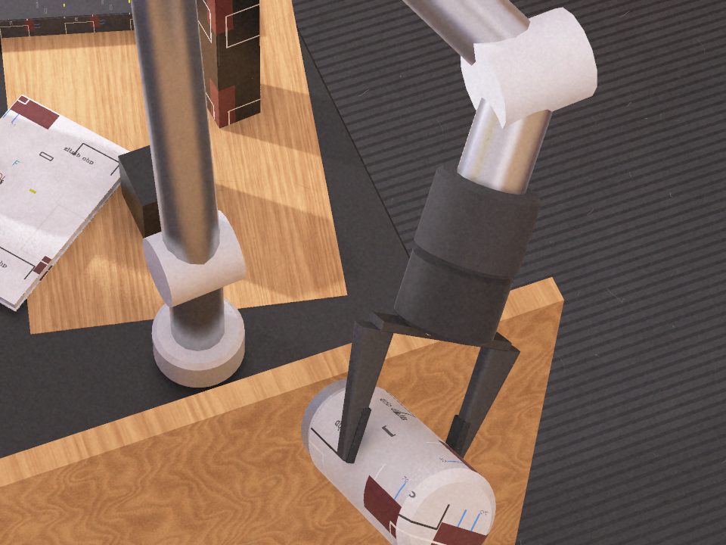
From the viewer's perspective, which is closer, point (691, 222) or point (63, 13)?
point (63, 13)

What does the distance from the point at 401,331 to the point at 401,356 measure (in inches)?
7.79

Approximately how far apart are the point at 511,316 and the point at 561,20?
0.299 metres

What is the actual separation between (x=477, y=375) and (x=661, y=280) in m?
1.304

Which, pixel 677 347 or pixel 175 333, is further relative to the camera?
pixel 677 347

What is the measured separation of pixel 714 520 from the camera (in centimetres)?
249.2

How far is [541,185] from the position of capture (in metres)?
2.727

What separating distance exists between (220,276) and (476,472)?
42.3 cm

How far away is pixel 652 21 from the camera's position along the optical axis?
112.93 inches

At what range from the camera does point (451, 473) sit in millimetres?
1318

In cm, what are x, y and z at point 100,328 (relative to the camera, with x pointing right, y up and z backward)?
(-21.2, -4.5, -183.5)

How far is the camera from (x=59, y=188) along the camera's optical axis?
1.894 metres

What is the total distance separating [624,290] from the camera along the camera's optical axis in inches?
104.33

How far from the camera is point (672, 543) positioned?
2.476m

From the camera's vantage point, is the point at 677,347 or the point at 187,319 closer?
the point at 187,319

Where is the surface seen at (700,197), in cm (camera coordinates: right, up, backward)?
(40.5, 9.0, -272.5)

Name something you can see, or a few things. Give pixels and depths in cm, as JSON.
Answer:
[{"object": "jar", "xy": [400, 473], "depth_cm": 132.9}]

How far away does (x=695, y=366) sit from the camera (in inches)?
102.25
